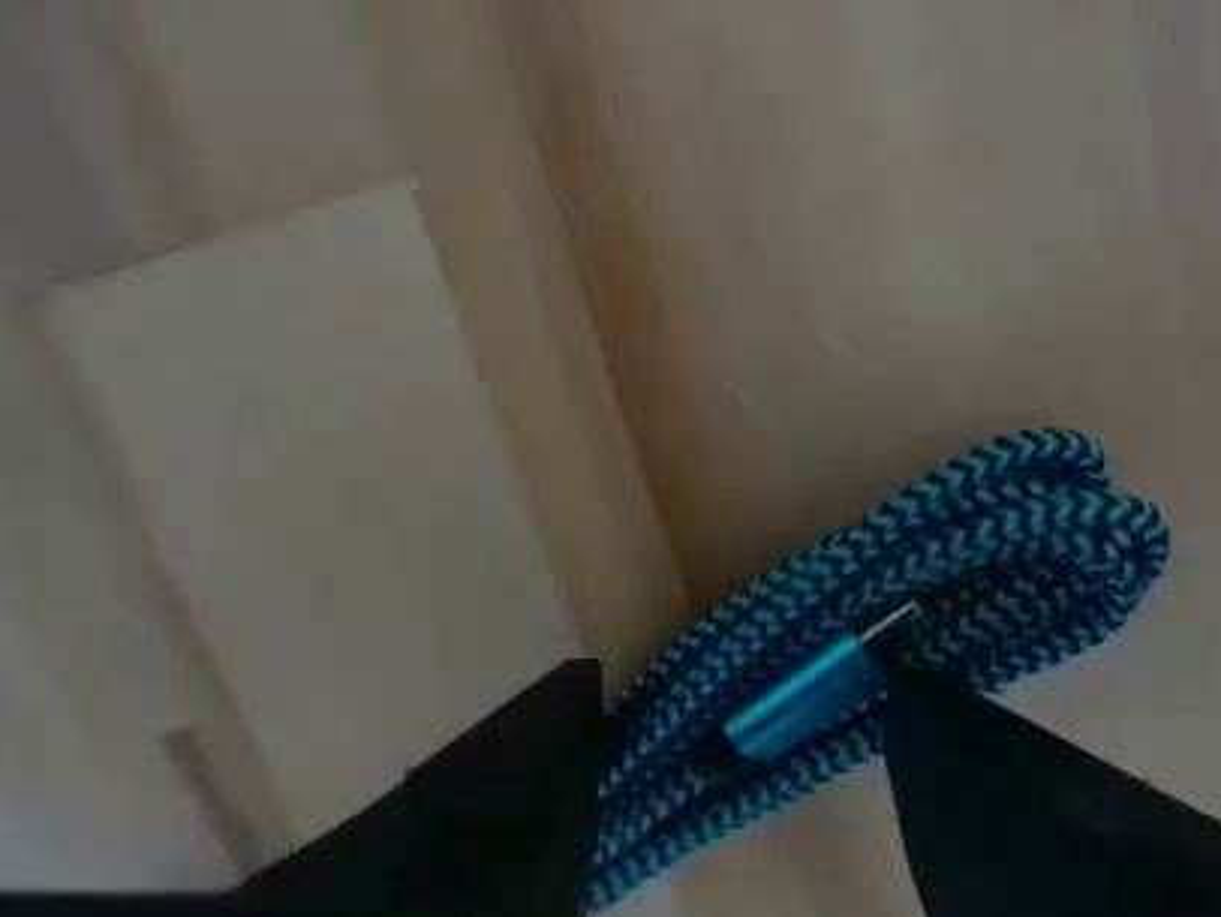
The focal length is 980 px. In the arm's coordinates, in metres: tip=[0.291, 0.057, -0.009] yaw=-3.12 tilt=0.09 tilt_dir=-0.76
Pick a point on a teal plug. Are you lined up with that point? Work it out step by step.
Teal plug: pixel (777, 720)
Where the gripper would land: (767, 718)
Offset right in the image ≈ 0.001 m
Offset up in the image ≈ 0.004 m
Image right, in the arm's axes = (cos(yaw), sin(yaw)) = (cos(-3.12), sin(-3.12)) = (-1.000, -0.022)
Image up, in the arm's axes = (-sin(yaw), cos(yaw)) = (0.022, -1.000)
Move = offset right × image right + offset up × image up = 0.001 × (-1.000, -0.022) + 0.004 × (0.022, -1.000) = (-0.001, -0.004) m
New position = tip + move = (0.291, 0.057) + (-0.001, -0.004) = (0.290, 0.053) m
Length of the move = √((-0.001)² + (-0.004)²) = 0.004 m
Lined up (within 0.02 m)? 0.004 < 0.02, so yes
